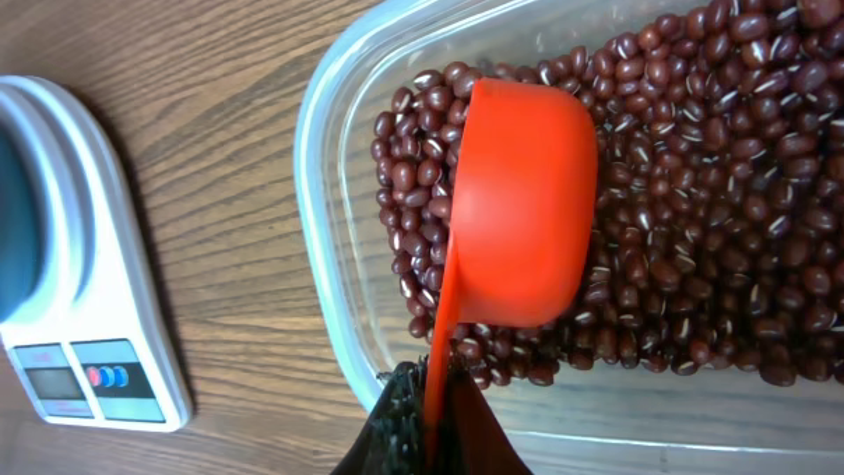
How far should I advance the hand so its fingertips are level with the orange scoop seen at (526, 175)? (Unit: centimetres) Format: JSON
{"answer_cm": 1.9}
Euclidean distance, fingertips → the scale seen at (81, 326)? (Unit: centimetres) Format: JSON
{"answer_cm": 27.5}
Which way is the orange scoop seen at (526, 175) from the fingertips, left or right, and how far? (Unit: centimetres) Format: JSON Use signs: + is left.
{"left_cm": -1.7}
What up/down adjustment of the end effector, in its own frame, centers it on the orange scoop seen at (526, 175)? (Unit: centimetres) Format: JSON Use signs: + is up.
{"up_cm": 4.0}
